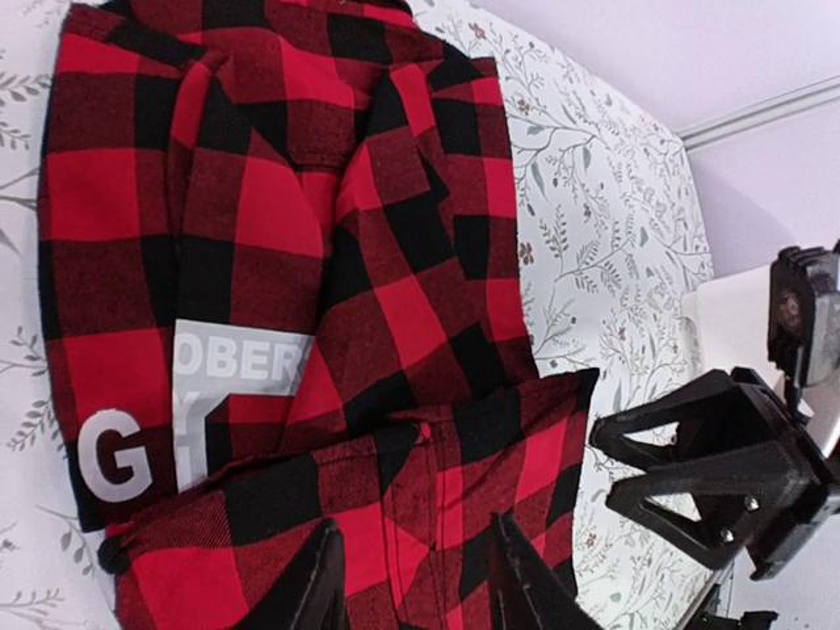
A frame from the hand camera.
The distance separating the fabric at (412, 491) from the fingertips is 3 inches.
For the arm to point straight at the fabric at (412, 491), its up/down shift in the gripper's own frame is 2 inches down.
